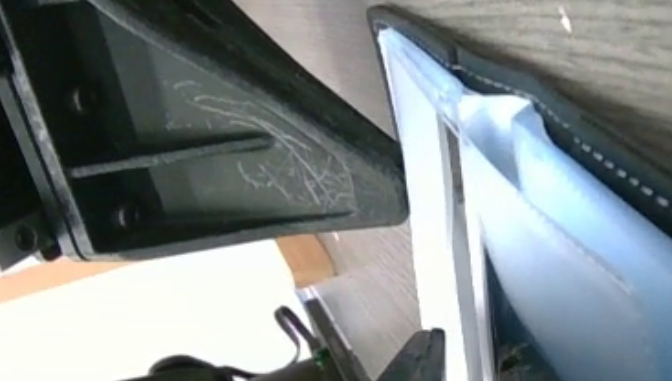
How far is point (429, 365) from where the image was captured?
12.6 centimetres

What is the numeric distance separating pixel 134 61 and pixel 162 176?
29 mm

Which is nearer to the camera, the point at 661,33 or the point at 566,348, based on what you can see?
the point at 661,33

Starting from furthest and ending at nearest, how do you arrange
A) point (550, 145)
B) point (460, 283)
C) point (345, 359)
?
point (345, 359) → point (460, 283) → point (550, 145)

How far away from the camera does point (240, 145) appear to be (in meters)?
0.189

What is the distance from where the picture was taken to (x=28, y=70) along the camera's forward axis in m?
0.189

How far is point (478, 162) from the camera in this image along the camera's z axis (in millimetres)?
121

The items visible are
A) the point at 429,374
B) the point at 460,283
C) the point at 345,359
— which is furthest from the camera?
the point at 345,359

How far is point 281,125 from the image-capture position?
0.185 m

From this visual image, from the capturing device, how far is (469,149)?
0.124m

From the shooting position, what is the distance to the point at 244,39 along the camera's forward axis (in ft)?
0.636

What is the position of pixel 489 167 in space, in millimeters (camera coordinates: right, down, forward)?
(23, -3, 118)

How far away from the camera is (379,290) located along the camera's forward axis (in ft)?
1.066

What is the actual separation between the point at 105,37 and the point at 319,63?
4.67 inches

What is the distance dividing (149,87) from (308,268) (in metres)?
0.270

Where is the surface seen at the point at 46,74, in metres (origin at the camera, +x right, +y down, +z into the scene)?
(-0.062, -0.025, 0.192)

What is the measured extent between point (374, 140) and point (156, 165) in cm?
5.0

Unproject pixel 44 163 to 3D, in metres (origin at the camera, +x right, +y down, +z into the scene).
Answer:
(-0.066, -0.006, 0.199)

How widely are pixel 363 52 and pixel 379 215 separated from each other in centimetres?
6.0

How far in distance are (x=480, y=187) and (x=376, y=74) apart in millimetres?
102

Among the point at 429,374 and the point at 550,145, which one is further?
the point at 429,374

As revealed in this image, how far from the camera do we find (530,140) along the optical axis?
0.107 metres
